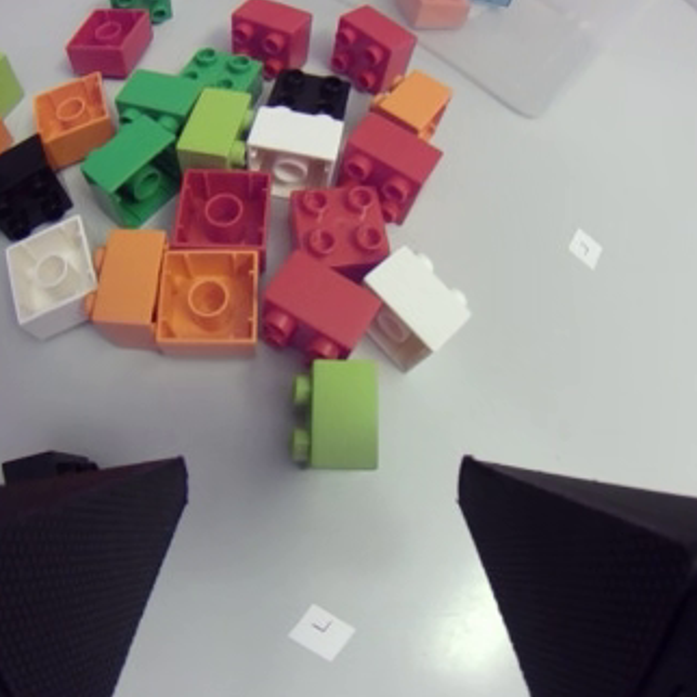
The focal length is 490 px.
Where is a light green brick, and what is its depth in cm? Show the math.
Pixel: (336, 392)
Edge pixels: (335, 362), (335, 468)
Apparent size = 468 − 362 = 106 px
Real size ≈ 3.0 cm
Distance from the camera = focal length × real size / apparent size = 490 × 3.0 / 106 = 13.9 cm
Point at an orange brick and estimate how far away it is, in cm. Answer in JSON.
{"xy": [76, 128], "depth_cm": 16.3}
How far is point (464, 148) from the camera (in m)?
0.21
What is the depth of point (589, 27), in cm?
25.7
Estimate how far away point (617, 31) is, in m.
0.24
